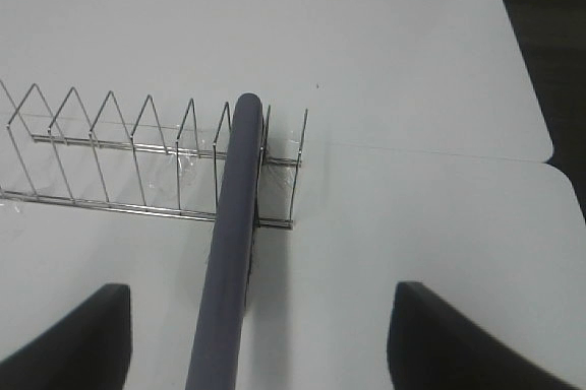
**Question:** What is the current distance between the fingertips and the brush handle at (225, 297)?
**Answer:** 0.225 m.

